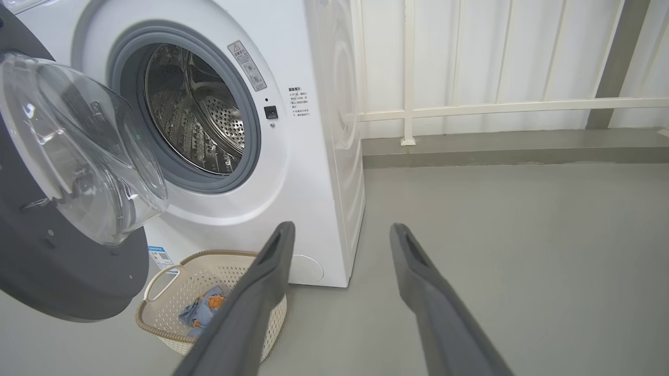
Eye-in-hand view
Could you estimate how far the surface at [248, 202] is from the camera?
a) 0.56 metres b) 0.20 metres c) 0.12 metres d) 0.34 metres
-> a
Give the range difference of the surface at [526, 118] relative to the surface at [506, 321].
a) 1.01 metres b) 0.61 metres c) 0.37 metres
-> b
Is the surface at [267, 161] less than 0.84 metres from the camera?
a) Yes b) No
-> a
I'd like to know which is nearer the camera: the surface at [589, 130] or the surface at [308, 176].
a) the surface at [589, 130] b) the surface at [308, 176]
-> b
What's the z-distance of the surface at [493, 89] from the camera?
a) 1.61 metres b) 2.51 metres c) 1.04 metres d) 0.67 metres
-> c
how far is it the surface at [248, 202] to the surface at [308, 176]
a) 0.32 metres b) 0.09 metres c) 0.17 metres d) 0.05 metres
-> c
